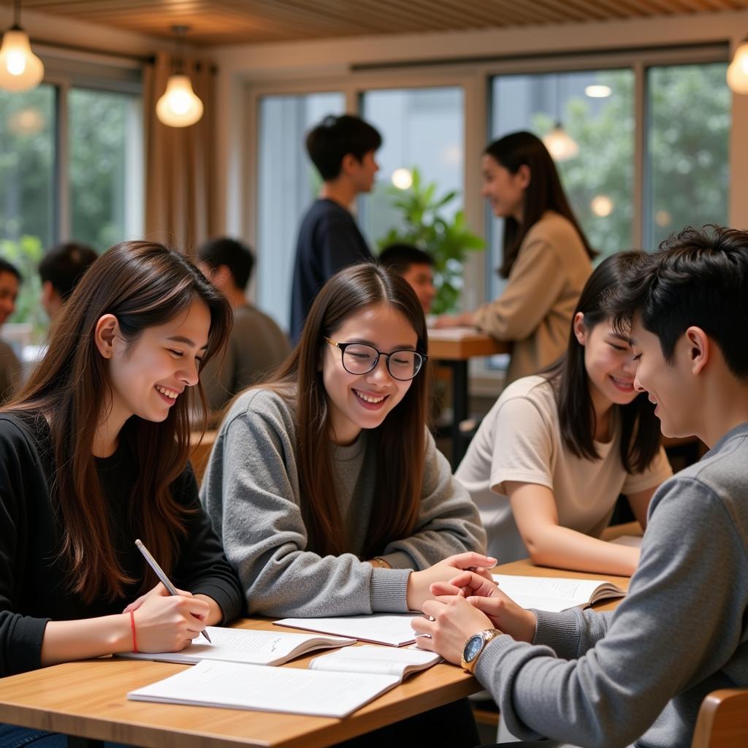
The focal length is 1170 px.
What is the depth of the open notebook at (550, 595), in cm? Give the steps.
Endpoints: (498, 587), (624, 595)
True size ≈ 22.3 cm
Apparent size = √((624 − 498)² + (595 − 587)²) = 126 px
Depth = focal length × true size ÷ apparent size = 1170 × 22.3 ÷ 126 = 207.1 cm
